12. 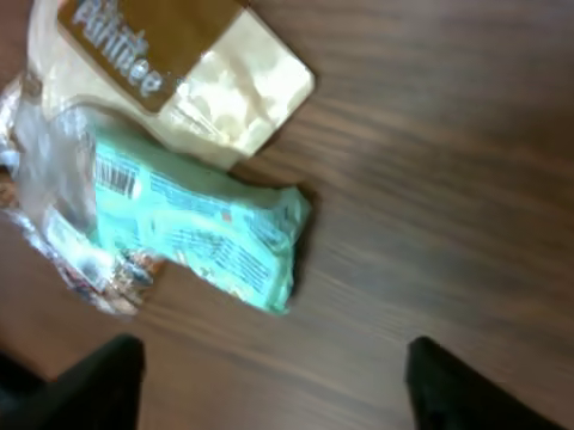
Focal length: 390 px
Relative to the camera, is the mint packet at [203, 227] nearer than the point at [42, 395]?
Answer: Nope
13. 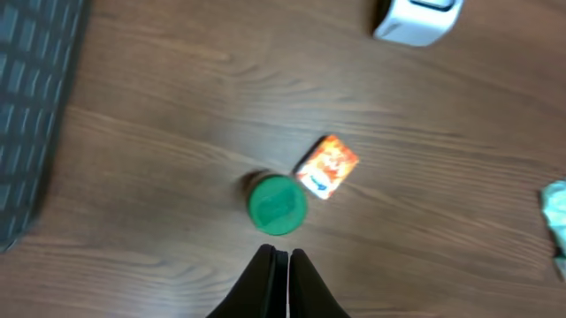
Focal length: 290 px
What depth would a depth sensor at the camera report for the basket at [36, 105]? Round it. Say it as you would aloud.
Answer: Twenty-seven centimetres
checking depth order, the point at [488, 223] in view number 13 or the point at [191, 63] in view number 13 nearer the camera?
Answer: The point at [191, 63] in view number 13
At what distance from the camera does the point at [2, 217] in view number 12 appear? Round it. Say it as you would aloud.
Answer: Thirty-three centimetres
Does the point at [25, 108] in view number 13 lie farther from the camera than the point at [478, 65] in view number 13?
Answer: Nope
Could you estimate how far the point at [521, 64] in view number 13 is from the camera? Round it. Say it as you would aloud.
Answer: Forty-six centimetres
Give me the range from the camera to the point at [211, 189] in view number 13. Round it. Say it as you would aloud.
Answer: Thirty-eight centimetres
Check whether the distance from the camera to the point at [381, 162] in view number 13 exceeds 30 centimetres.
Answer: Yep
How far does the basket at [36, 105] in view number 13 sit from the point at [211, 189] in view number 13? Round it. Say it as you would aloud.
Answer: Twenty centimetres
